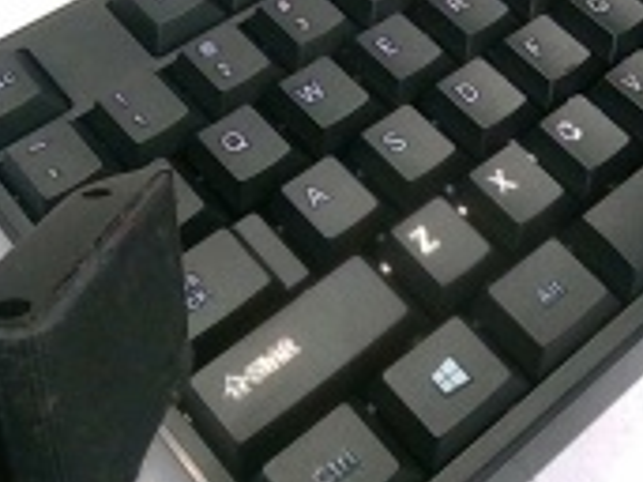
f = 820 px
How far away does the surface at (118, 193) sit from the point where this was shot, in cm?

10.0 cm

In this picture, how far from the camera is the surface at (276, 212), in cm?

14.9 cm

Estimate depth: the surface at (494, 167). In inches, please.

5.9 in

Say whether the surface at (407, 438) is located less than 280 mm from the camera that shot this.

Yes

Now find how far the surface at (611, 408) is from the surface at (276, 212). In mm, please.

71 mm

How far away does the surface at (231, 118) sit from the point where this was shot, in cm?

15.6 cm

